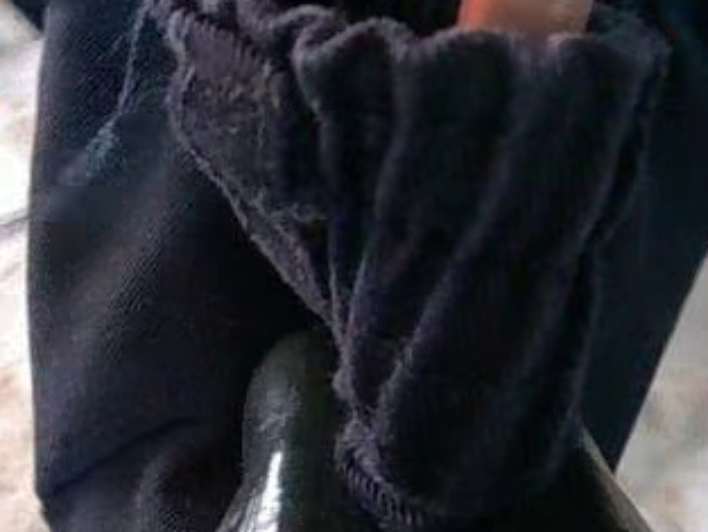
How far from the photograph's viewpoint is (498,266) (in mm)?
56

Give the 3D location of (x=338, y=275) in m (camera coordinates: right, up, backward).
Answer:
(-0.001, -0.001, -0.060)

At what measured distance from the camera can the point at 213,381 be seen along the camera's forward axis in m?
0.101

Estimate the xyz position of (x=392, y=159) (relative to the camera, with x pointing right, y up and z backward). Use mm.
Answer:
(2, 6, -56)

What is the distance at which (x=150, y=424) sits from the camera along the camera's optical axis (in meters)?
0.102

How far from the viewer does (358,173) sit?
0.192 feet

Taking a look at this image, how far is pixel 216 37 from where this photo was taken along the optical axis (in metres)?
0.067

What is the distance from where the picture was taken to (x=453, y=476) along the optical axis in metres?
0.058

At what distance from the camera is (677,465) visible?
2.151 ft

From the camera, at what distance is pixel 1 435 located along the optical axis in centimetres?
68.0

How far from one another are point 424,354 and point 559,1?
0.079 feet

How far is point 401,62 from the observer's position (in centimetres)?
5.6

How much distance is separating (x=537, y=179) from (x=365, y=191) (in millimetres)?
11

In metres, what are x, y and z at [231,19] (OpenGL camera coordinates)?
(-0.009, 0.018, -0.067)
